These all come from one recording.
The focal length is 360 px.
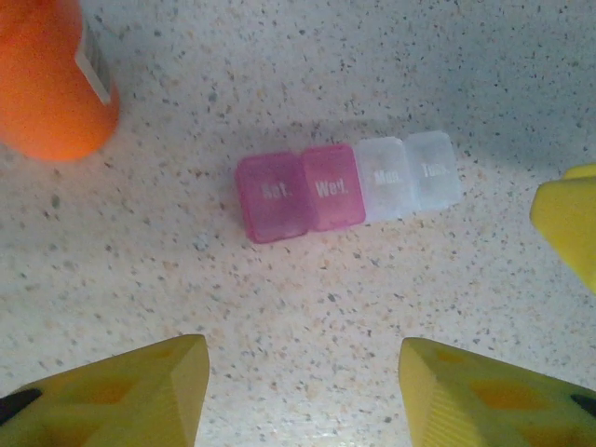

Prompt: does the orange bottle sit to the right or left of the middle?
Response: left

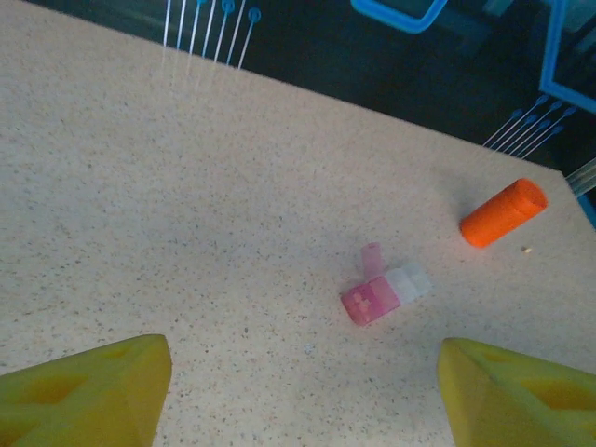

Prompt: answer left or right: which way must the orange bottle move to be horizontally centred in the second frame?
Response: left

